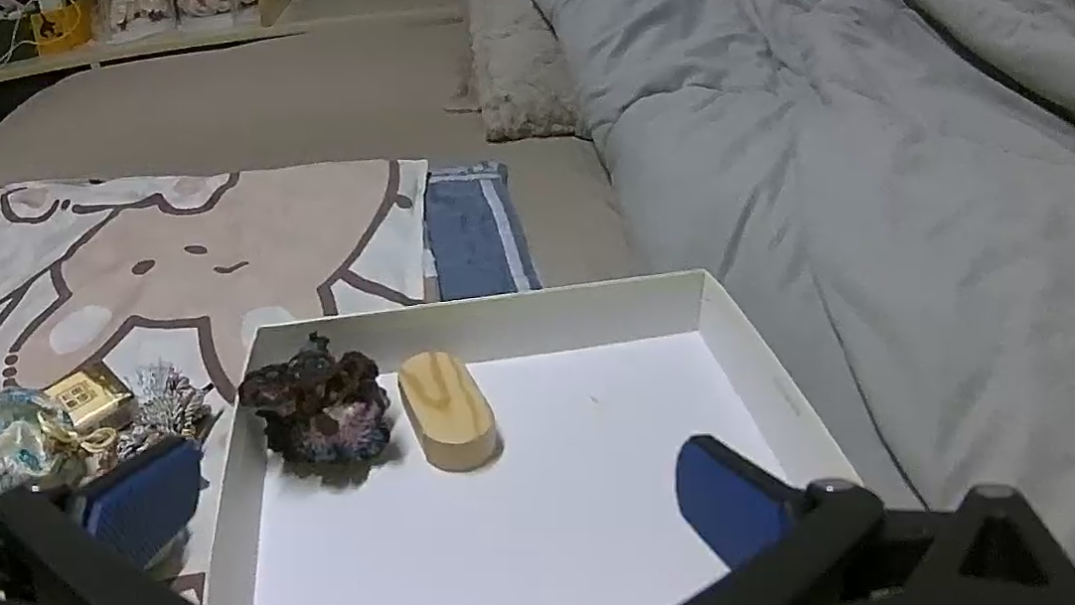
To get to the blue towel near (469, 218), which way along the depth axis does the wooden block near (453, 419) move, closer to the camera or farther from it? farther
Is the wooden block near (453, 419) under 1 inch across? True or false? false
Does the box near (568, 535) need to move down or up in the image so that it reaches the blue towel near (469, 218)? up
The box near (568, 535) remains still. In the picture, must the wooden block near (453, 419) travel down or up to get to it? down
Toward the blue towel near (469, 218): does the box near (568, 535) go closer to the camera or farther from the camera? farther
